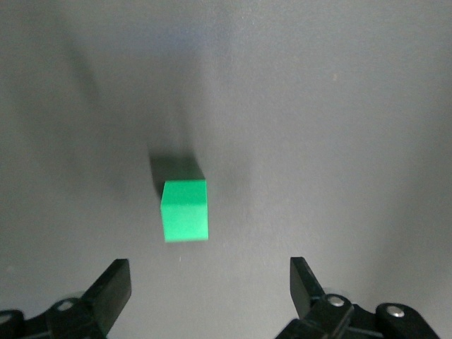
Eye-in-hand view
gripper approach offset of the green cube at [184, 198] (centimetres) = 5.1
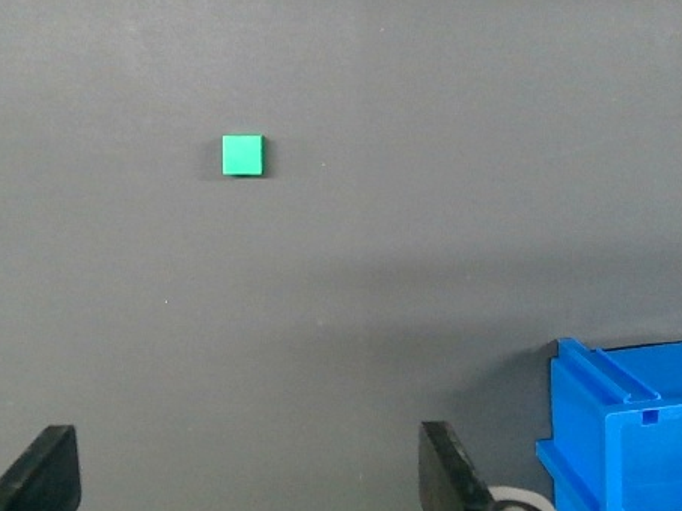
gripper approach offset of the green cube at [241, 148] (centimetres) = 38.1
